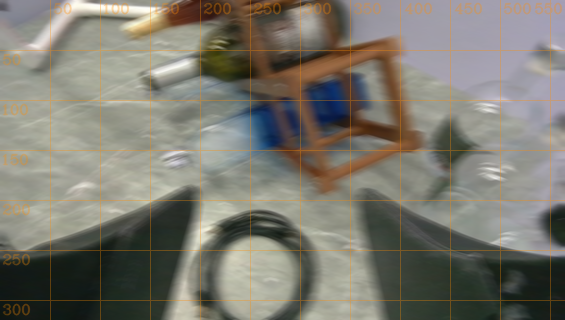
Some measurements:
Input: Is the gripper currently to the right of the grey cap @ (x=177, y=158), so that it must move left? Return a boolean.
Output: True
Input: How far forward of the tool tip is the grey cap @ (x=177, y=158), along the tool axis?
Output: 178 mm.
